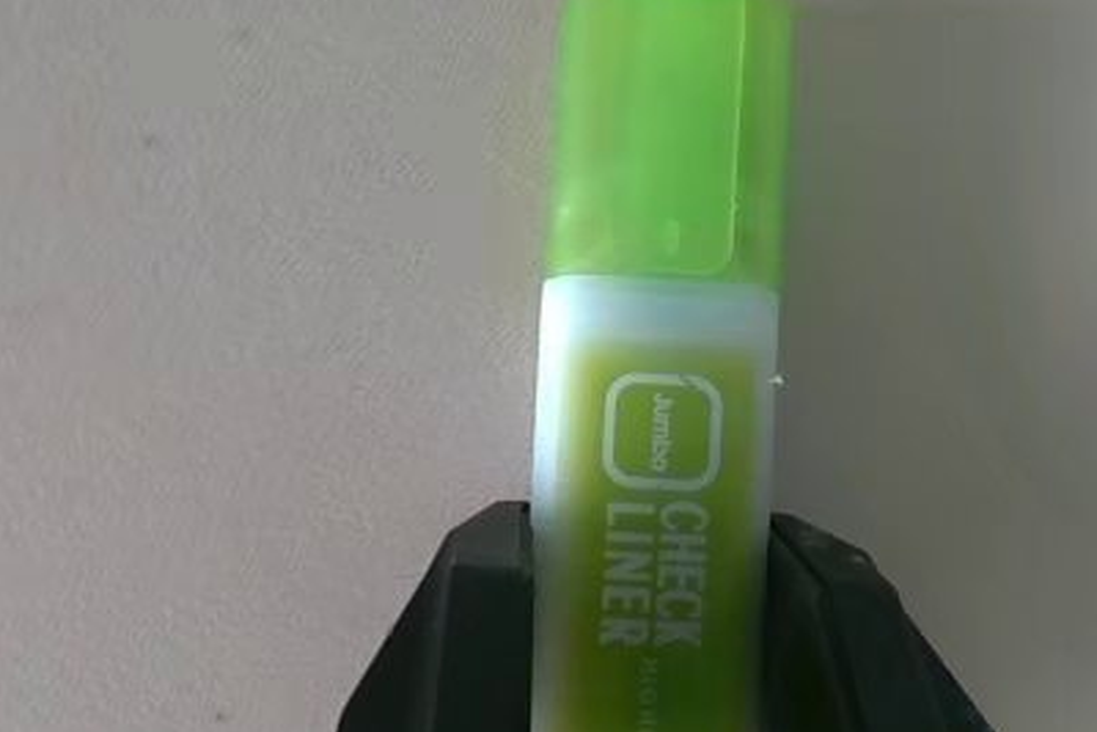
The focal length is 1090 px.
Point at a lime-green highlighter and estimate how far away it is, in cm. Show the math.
Location: (658, 323)
Edges: (534, 466), (767, 476)
Apparent span = sqrt((767 - 534)**2 + (476 - 466)**2) = 233 px
Real span ~ 2.3 cm
Depth = focal length * real span / apparent span = 1090 * 2.3 / 233 = 10.8 cm
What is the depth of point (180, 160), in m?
0.12
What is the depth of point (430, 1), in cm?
12.0
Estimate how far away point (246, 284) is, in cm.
11.8
